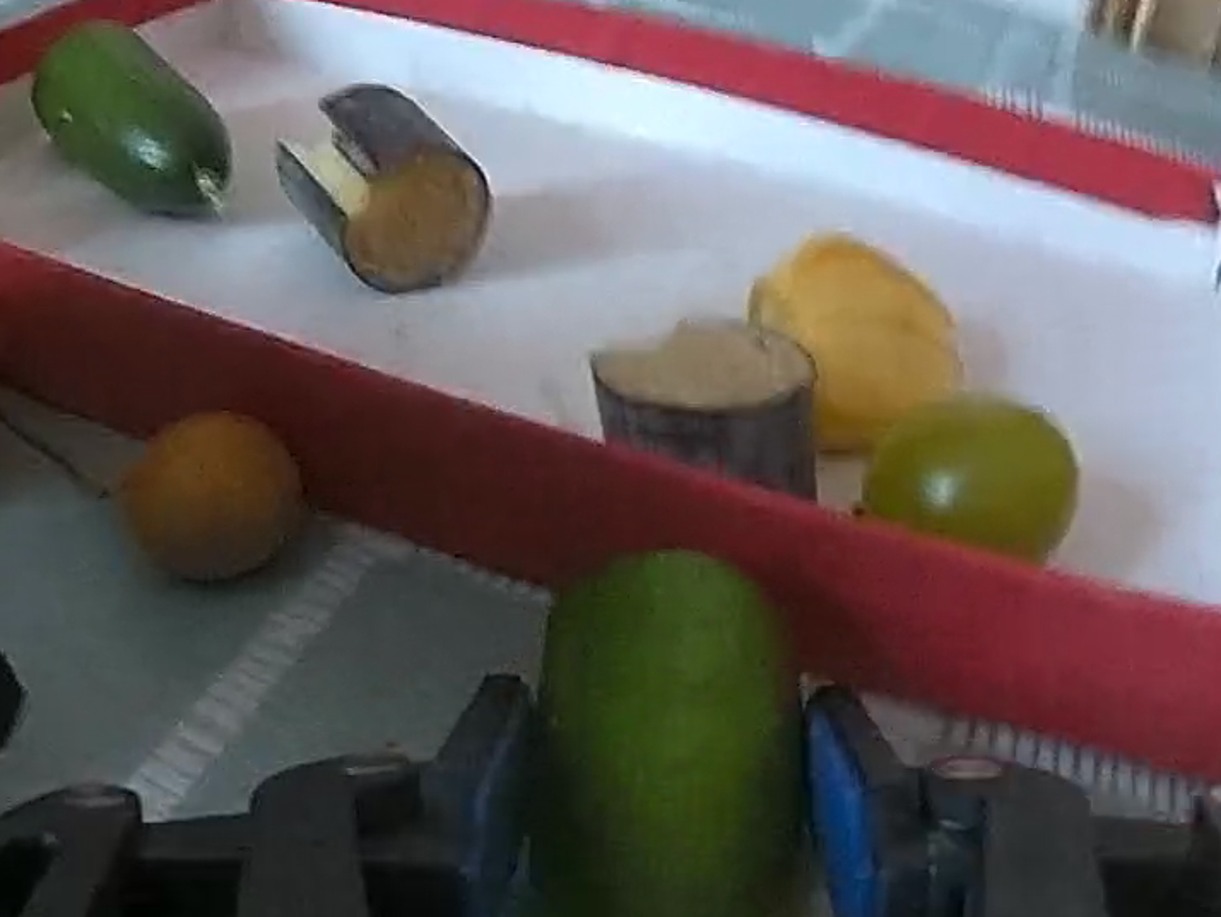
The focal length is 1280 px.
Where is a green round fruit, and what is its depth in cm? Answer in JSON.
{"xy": [975, 471], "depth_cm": 19.4}
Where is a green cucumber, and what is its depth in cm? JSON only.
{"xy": [120, 117], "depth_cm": 26.2}
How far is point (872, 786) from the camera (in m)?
0.106
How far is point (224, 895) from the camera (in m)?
0.083
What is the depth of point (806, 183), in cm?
34.0
